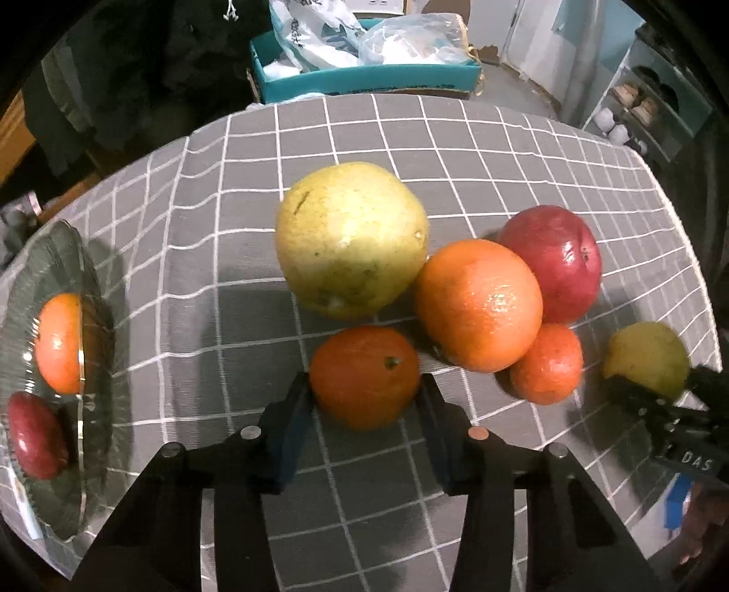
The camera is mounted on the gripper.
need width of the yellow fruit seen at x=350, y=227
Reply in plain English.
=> It measures about 2.4 inches.
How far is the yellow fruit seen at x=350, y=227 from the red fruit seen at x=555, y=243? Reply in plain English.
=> Looks like 4.0 inches.
